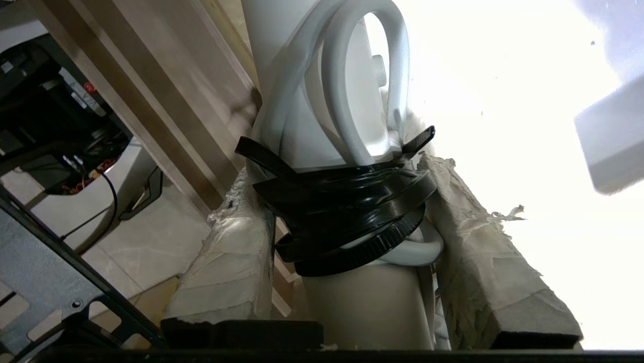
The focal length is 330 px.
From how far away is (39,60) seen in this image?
0.78 meters

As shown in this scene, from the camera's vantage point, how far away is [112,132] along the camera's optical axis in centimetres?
87.4

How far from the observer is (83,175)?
921 millimetres

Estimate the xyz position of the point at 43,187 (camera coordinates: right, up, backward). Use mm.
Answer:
(-799, -18, -946)

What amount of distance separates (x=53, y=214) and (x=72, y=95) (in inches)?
14.20

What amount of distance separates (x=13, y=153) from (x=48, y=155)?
72 millimetres

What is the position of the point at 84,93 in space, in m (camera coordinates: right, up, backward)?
(-0.585, 0.216, -0.814)

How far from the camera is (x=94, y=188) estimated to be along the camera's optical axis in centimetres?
92.7

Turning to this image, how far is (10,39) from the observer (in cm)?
76.7

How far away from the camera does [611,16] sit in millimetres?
325

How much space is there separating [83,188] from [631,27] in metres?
1.16

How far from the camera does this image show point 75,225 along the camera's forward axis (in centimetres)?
95.7

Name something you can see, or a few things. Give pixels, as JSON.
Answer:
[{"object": "dryer", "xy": [352, 151]}]

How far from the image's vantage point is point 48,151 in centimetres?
88.0
